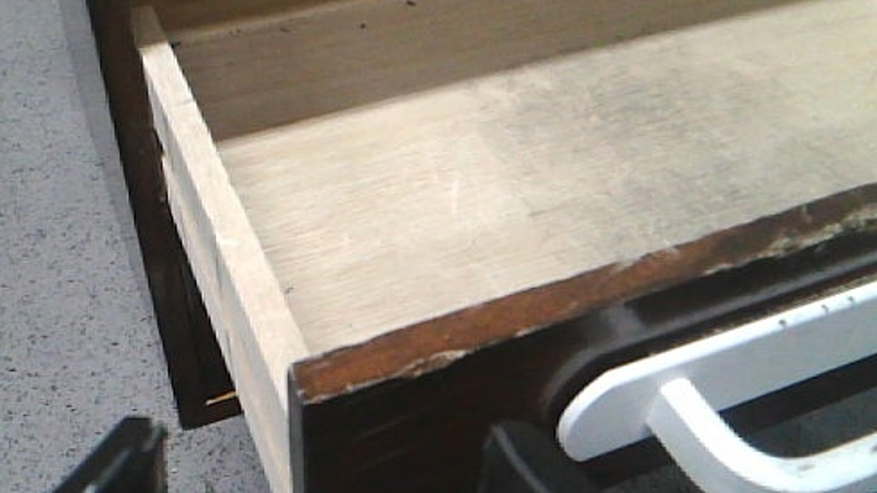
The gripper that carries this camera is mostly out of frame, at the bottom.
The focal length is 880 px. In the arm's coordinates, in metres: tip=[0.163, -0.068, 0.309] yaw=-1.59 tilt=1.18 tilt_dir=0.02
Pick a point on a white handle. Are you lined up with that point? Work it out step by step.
White handle: pixel (715, 445)
Where the gripper would land if it went straight down: below the picture
Gap right in the picture: about 0.075 m
Gap up in the picture: about 0.036 m
Picture right, in the arm's axes = (cos(yaw), sin(yaw)) = (cos(-1.59), sin(-1.59)) = (-0.019, -1.000)
Picture up, in the arm's axes = (-sin(yaw), cos(yaw)) = (1.000, -0.019)
Move = gap right * picture right + gap up * picture up = 0.075 * (-0.019, -1.000) + 0.036 * (1.000, -0.019) = (0.035, -0.076) m
Target = tip + move = (0.163, -0.068) + (0.035, -0.076) = (0.198, -0.144) m
Length of the move = sqrt(0.035^2 + (-0.076)^2) = 0.084 m
Lined up (within 0.02 m)? 0.084 >= 0.02, so no
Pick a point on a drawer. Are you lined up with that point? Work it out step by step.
Drawer: pixel (502, 175)
Where the gripper would land if it went straight down: below the picture
Gap right in the picture: about 0.059 m
Gap up in the picture: about 0.174 m
Picture right, in the arm's axes = (cos(yaw), sin(yaw)) = (cos(-1.59), sin(-1.59)) = (-0.019, -1.000)
Picture up, in the arm's axes = (-sin(yaw), cos(yaw)) = (1.000, -0.019)
Move = gap right * picture right + gap up * picture up = 0.059 * (-0.019, -1.000) + 0.174 * (1.000, -0.019) = (0.173, -0.062) m
Target = tip + move = (0.163, -0.068) + (0.173, -0.062) = (0.336, -0.130) m
Length of the move = sqrt(0.173^2 + (-0.062)^2) = 0.184 m
Lined up (within 0.02 m)? 0.184 >= 0.02, so no
